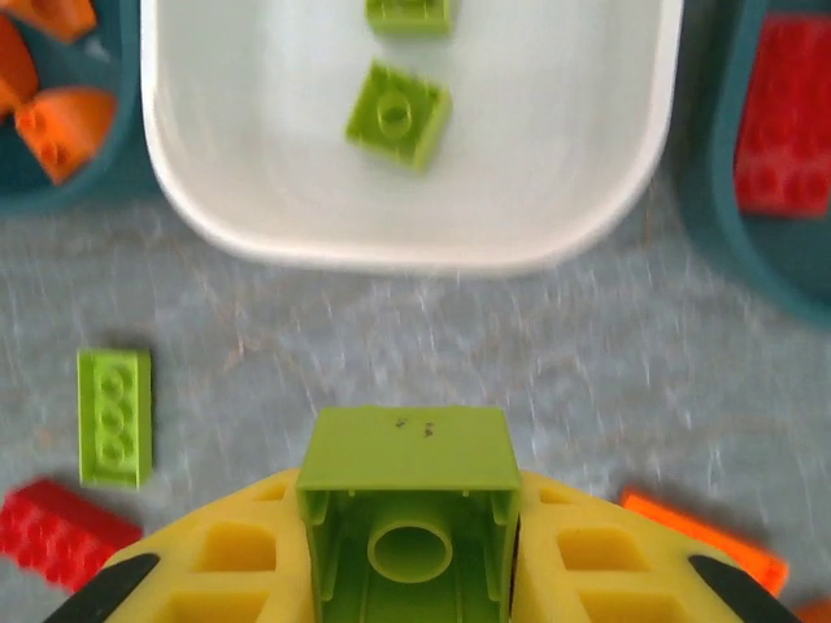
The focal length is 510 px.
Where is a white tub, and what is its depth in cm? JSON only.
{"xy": [234, 117], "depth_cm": 20.2}
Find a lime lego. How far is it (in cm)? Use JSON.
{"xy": [409, 448], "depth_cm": 7.8}
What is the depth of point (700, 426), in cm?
20.7
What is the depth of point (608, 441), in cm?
21.3
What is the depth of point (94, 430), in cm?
24.4
